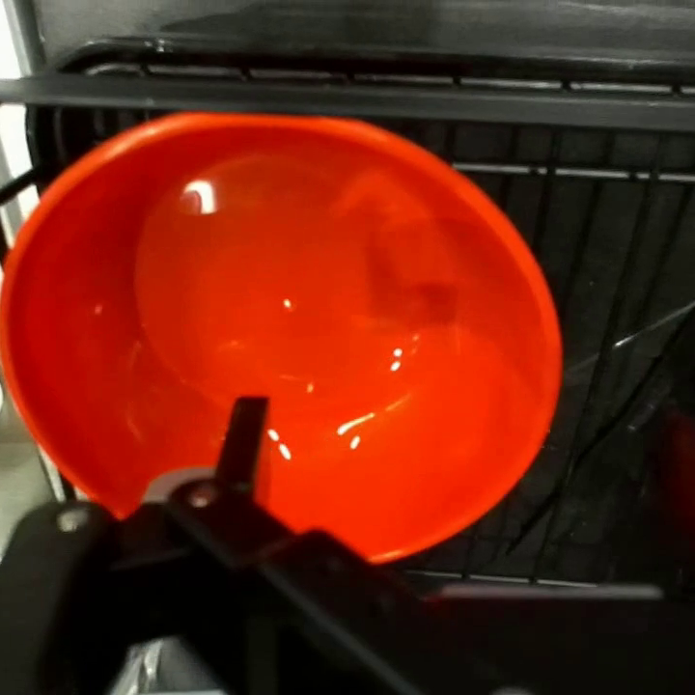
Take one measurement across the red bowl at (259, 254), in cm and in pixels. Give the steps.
Physical size ≈ 13.4 cm
Edges: (5, 277), (560, 375)
Size in the image = sqrt((560 - 5)^2 + (375 - 277)^2) = 564 px
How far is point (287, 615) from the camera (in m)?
0.087
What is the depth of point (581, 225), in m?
0.222
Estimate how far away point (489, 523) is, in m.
0.298
